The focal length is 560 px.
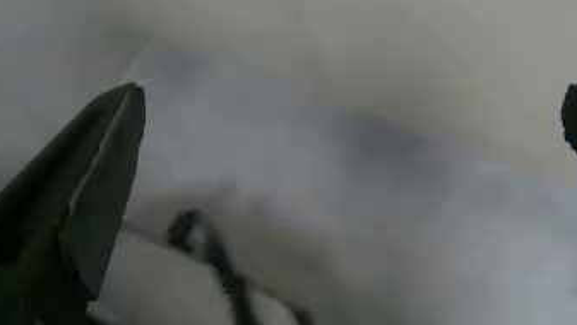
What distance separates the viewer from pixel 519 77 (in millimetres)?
560

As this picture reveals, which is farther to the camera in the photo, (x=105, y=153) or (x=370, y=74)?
(x=370, y=74)

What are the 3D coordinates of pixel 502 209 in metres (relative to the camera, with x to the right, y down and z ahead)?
(0.294, 0.064, 0.768)

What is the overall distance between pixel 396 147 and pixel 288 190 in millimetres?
175

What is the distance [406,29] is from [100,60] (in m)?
0.653

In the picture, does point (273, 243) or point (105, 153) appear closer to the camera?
point (105, 153)

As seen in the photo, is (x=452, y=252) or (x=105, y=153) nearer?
(x=105, y=153)

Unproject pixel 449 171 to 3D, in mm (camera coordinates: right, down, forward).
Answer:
(231, 13, 806)

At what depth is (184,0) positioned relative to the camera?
0.755 meters

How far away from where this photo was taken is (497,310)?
0.728 m

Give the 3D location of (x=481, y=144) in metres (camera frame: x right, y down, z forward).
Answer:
(0.268, -0.026, 0.770)

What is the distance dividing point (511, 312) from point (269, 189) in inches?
14.86

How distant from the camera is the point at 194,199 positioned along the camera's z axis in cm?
90.0

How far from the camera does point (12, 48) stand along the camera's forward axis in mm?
874

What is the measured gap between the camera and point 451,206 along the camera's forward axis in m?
0.788

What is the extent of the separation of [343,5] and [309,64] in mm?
187

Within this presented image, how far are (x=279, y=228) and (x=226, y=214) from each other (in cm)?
8.9

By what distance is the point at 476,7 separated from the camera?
48.8cm

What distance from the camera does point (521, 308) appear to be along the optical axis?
28.38 inches

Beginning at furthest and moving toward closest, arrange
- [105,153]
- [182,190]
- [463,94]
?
1. [182,190]
2. [463,94]
3. [105,153]

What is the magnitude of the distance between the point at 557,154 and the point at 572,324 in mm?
210

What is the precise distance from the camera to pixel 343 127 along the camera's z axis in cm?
87.4

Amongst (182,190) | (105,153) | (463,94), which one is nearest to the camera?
(105,153)
